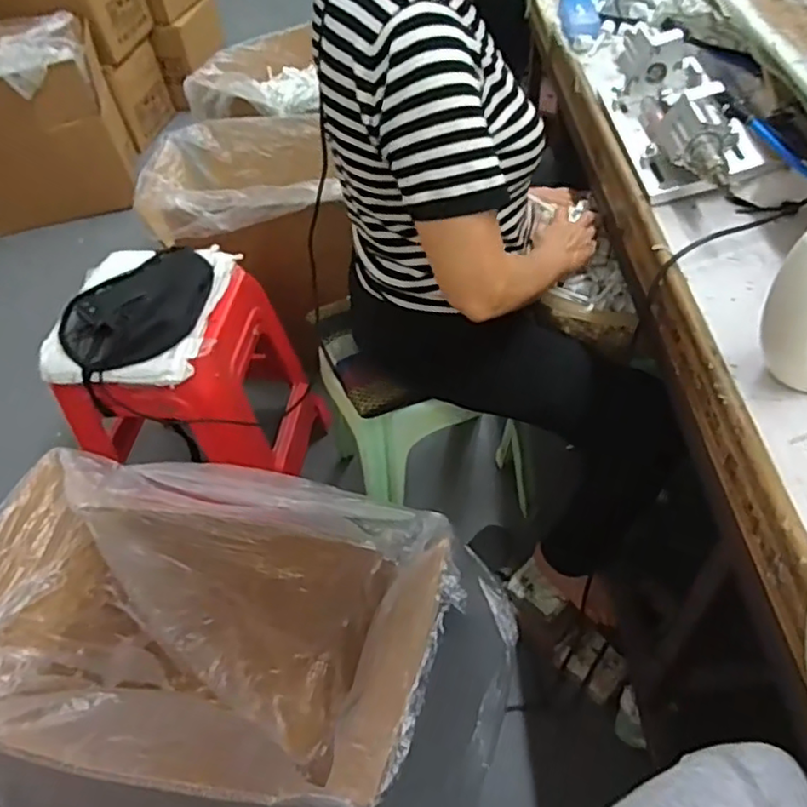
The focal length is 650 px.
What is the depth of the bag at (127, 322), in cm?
104.0
